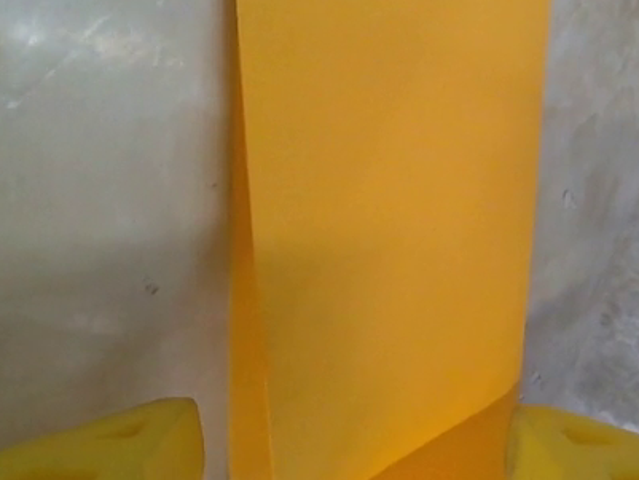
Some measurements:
the point at (x=426, y=204) distance from lens - 13 cm.
the point at (x=7, y=131) z-depth - 7 cm.
the point at (x=172, y=152) depth estimate - 9 cm.
